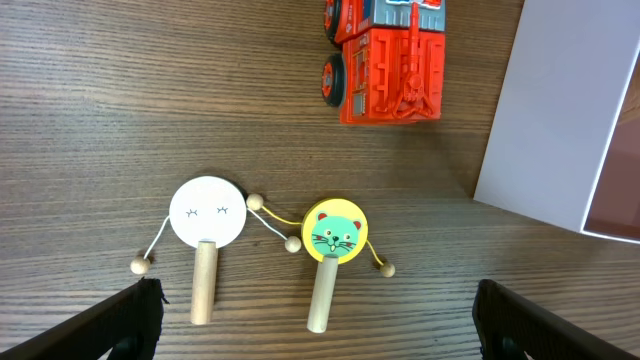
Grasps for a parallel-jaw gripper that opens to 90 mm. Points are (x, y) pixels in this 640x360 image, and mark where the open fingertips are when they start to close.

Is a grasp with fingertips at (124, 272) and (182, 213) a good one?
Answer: No

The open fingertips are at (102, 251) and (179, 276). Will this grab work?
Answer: Yes

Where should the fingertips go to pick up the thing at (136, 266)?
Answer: [[118, 250], [168, 267]]

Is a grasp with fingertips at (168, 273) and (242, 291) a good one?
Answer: Yes

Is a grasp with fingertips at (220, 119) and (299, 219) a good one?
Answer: No

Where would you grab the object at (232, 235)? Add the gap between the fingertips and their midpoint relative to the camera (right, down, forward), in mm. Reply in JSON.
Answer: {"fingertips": [[142, 211], [260, 241]], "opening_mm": 81, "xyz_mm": [-81, 32, 225]}

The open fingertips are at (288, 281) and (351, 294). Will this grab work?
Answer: Yes

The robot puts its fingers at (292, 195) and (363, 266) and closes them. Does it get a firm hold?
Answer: Yes

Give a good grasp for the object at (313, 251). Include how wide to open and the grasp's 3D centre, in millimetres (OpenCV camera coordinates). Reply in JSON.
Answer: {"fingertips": [[296, 268], [379, 230]], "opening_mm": 70, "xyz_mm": [14, 52, 250]}

